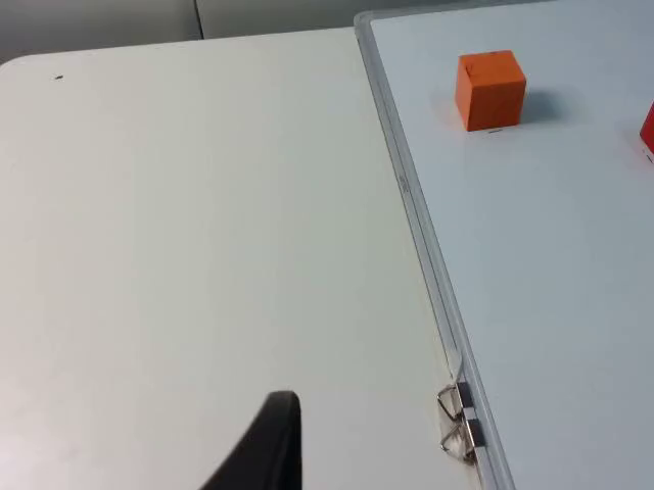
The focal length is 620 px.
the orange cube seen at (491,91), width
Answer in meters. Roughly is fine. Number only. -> 0.07
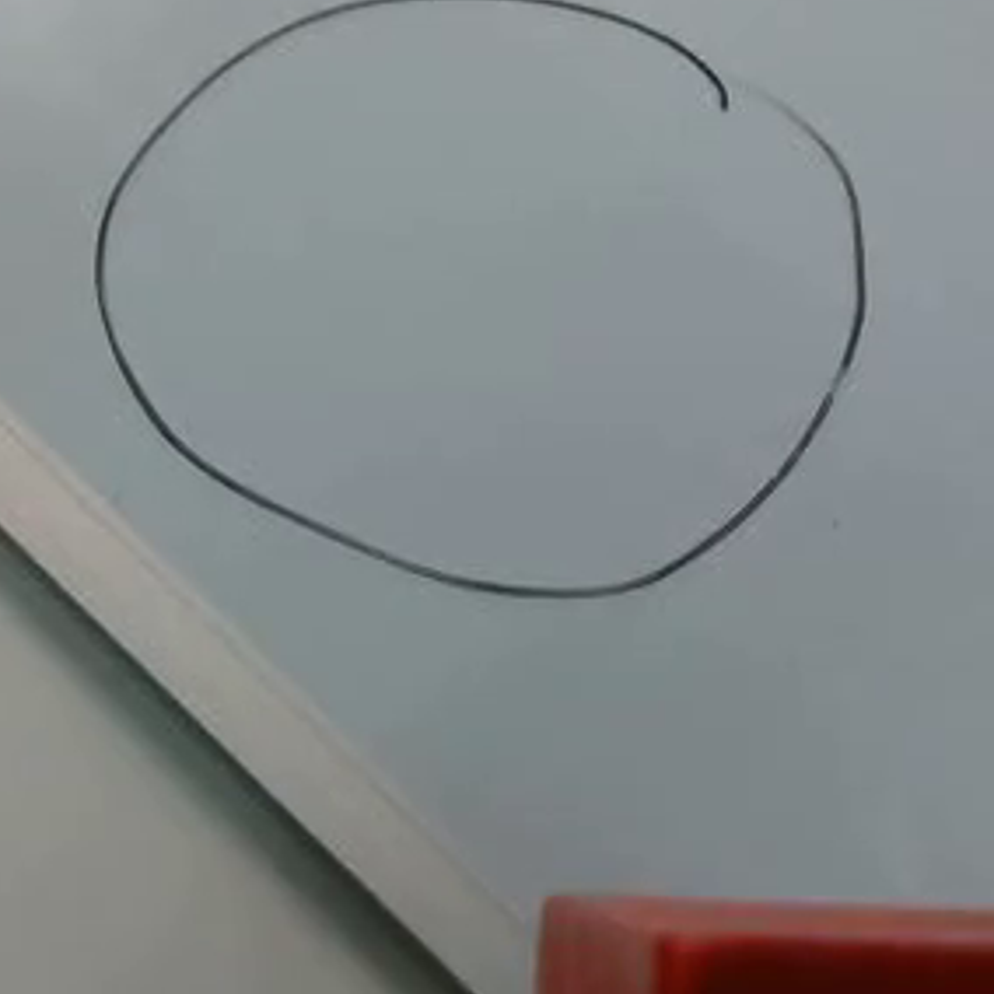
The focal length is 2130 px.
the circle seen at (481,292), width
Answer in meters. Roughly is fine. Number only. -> 0.14
